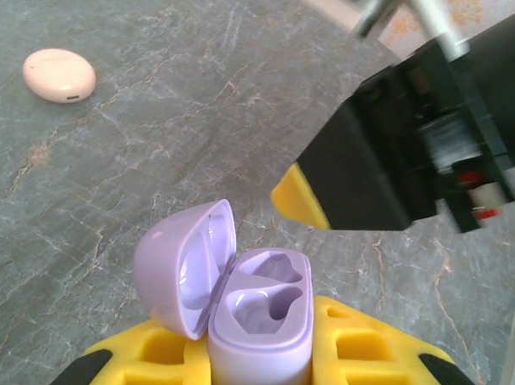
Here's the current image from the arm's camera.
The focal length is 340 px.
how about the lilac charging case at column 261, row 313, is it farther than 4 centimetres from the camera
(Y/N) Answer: Y
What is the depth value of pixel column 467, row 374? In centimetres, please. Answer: 26.0 centimetres from the camera.
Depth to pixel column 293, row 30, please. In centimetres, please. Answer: Looks like 48.1 centimetres.
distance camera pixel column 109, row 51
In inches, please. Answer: I'd estimate 12.5 inches.
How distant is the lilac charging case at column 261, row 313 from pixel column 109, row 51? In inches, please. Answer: 12.8 inches or so.
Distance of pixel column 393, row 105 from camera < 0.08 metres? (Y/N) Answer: N
